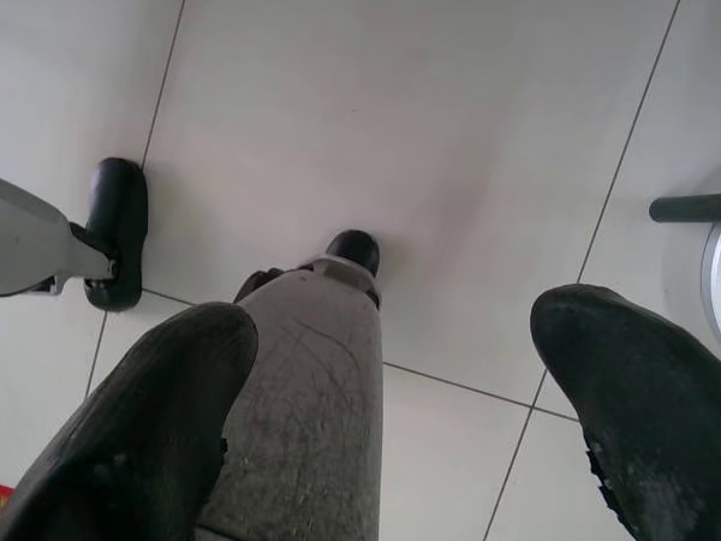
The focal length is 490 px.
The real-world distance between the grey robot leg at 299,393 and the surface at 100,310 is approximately 0.59m.
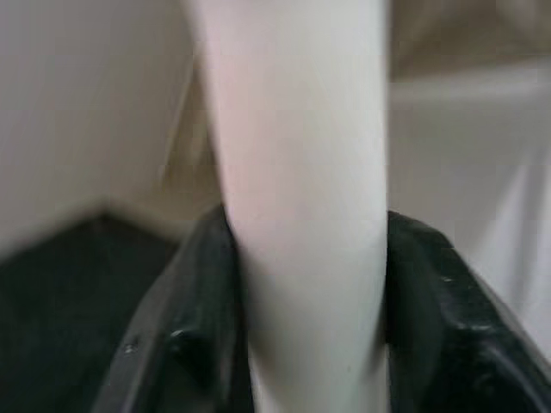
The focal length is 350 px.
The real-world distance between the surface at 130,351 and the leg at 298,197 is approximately 0.04m.
